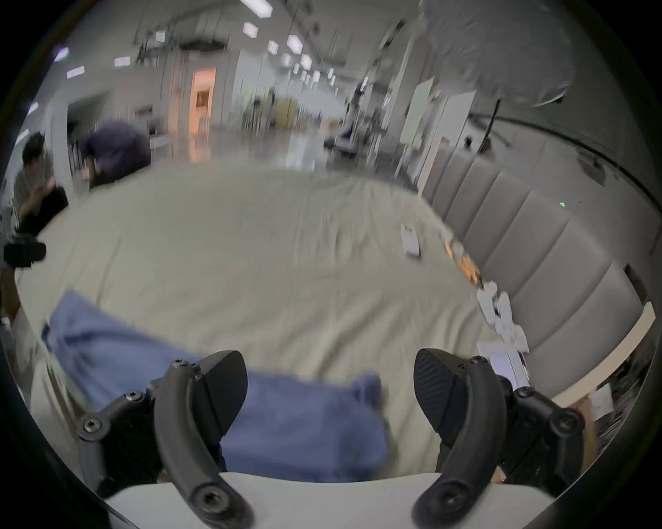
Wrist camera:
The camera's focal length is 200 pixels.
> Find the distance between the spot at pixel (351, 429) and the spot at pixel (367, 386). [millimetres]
That's roughly 66 millimetres.
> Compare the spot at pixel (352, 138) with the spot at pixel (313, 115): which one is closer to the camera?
That's the spot at pixel (352, 138).
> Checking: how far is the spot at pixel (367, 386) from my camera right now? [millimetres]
It's 238 millimetres away.
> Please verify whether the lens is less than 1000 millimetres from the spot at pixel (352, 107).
No.
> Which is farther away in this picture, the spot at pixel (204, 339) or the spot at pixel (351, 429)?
My answer is the spot at pixel (204, 339).
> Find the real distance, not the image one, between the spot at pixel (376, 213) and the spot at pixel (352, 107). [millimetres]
About 3547 millimetres.
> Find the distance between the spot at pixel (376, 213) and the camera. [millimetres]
Depth: 695 millimetres.
